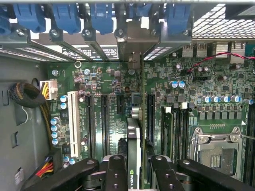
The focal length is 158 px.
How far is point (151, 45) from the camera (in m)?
0.11
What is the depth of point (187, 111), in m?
0.21
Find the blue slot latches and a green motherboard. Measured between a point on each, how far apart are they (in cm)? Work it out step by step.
Blue slot latches: pixel (64, 18), depth ≈ 8.1 cm
Green motherboard: pixel (104, 103), depth ≈ 21.0 cm
Offset across the image ≈ 5.0 cm
Depth offset = 21.0 - 8.1 = 12.9 cm
Straight-line distance = √(offset across the image² + depth offset²) = √(5.0² + 12.9²) = 13.8 cm
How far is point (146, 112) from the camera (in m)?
0.21
